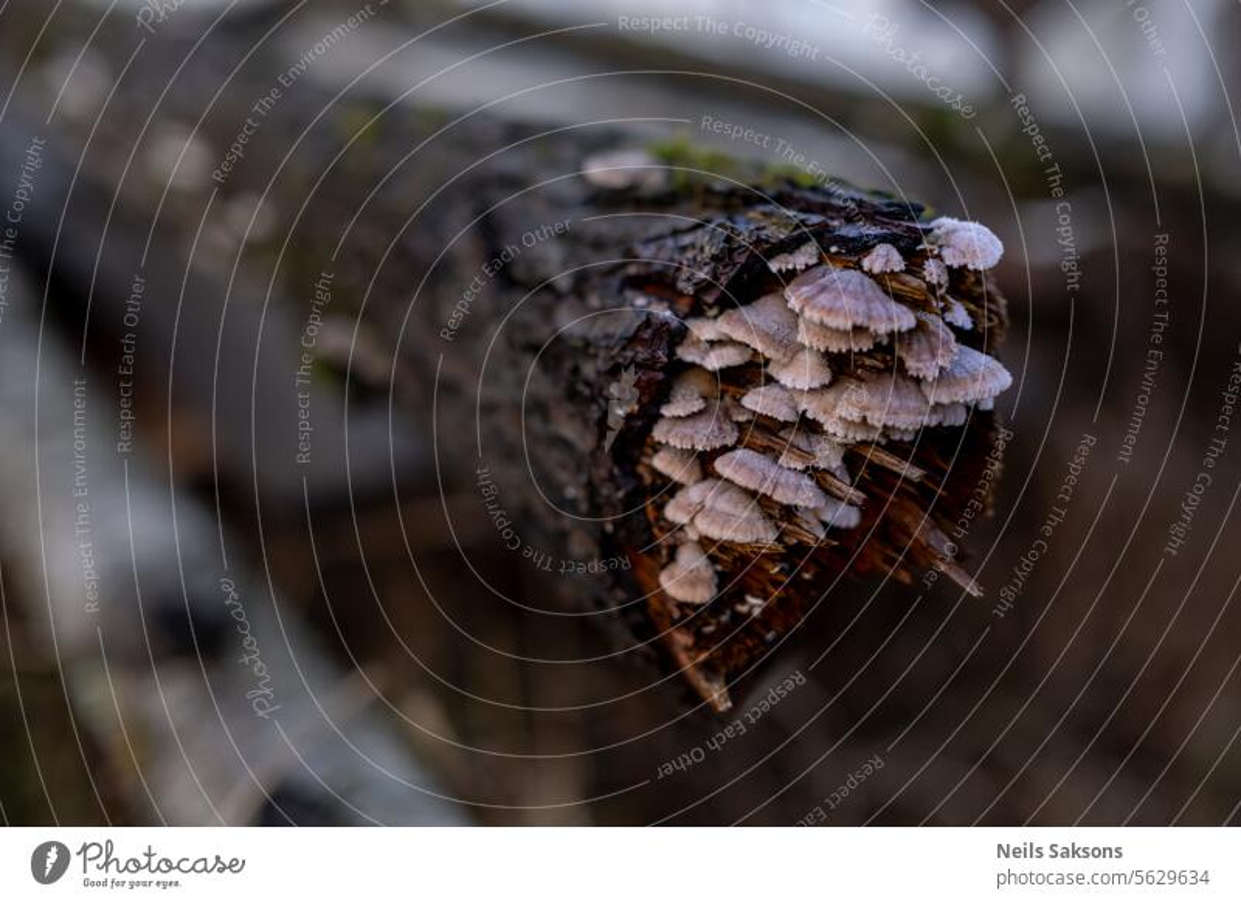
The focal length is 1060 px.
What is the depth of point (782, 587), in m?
0.192
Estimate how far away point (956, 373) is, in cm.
17.1
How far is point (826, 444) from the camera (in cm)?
17.8
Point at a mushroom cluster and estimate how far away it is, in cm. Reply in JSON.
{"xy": [813, 396], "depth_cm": 17.6}
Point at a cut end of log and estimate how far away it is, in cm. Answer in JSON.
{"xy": [808, 419], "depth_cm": 17.8}
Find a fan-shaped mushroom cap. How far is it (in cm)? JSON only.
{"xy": [846, 301], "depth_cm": 16.8}
